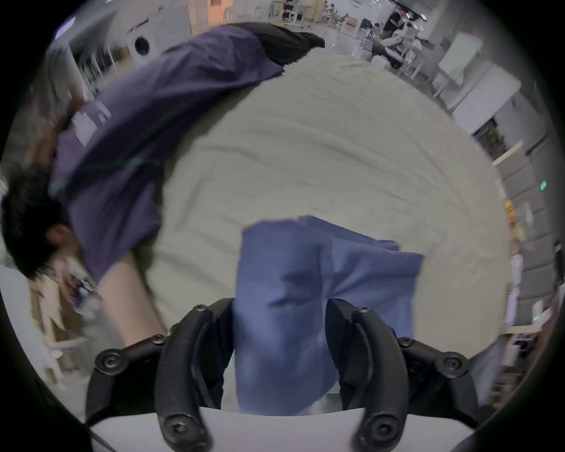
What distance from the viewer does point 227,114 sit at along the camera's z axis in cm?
28.7

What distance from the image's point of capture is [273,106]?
0.30 m

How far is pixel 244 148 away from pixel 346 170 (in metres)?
0.18

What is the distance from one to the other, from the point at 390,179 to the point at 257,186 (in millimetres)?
255

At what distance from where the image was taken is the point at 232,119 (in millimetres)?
282

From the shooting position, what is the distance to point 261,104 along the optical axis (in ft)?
0.98

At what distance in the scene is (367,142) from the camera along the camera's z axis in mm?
299

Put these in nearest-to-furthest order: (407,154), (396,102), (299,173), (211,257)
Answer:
(211,257), (299,173), (407,154), (396,102)

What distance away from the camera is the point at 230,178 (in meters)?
0.25

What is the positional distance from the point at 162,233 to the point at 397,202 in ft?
1.40

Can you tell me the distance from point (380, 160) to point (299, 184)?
191 mm

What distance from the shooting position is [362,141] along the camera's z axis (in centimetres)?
29.8

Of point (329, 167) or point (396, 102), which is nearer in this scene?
point (329, 167)

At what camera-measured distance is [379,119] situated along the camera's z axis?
13.23 inches

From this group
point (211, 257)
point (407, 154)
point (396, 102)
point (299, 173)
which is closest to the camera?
point (211, 257)

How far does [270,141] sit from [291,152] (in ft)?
0.14

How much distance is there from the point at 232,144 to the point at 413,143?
1.455 ft

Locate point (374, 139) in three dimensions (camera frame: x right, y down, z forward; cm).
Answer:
(20.6, -19.6, 30.6)

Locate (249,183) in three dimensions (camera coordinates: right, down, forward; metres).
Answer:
(-0.051, -0.068, 0.252)

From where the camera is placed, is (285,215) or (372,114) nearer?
(285,215)

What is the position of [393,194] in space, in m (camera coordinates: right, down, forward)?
(0.209, -0.061, 0.269)

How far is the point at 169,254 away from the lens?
0.23 metres

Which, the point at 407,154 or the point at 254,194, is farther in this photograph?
the point at 407,154
